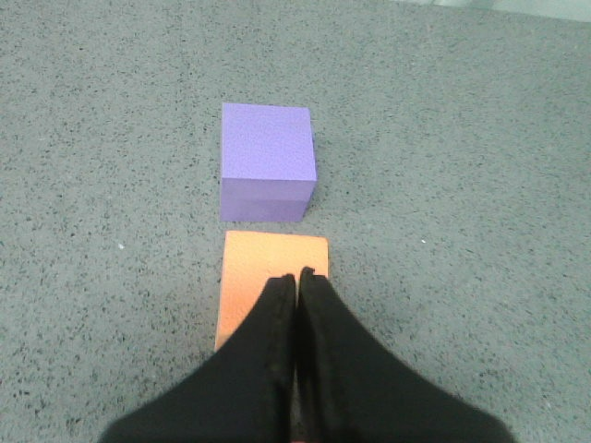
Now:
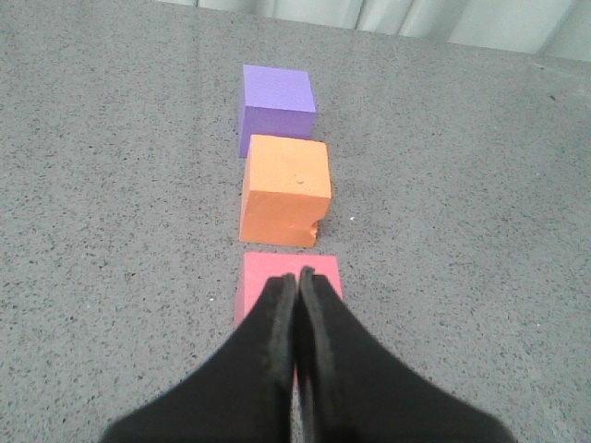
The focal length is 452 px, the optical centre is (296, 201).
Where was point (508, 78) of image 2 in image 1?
[570, 67]
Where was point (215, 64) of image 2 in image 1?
[196, 69]
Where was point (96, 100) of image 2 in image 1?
[40, 140]
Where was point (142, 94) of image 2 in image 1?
[100, 126]
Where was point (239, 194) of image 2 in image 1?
[220, 279]
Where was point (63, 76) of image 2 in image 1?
out of view
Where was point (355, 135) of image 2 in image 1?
[372, 173]
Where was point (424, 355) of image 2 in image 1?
out of view
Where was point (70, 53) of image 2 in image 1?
[8, 66]
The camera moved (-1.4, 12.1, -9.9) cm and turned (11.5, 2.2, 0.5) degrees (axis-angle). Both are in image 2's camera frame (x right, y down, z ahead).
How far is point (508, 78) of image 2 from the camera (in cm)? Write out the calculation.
Same point in image 1: (570, 67)
Lens distortion: small
Without the rotation = (570, 67) rotated by (-11.5, -2.2, -0.5) degrees = (536, 161)
Disparity in y = 161 - 78 = 83 px
Pixels from centre = 161 - 201 = -40 px
Depth = (focal length × move down - pixels from centre × move ahead) / disparity = (452 × 12.1 - (-40) × (-9.9)) / 83 = (5469.2 - 396) / 83 = 5073.2 / 83 = 61.1 cm
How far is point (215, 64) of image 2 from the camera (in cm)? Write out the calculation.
Same point in image 1: (196, 69)
Lens distortion: small
Without the rotation = (196, 69) rotated by (-11.5, -2.2, -0.5) degrees = (181, 163)
Disparity in y = 163 - 64 = 99 px
Pixels from centre = 163 - 201 = -38 px
Depth = (focal length × move down - pixels from centre × move ahead) / disparity = (452 × 12.1 - (-38) × (-9.9)) / 99 = (5469.2 - 376.2) / 99 = 5093 / 99 = 51.4 cm
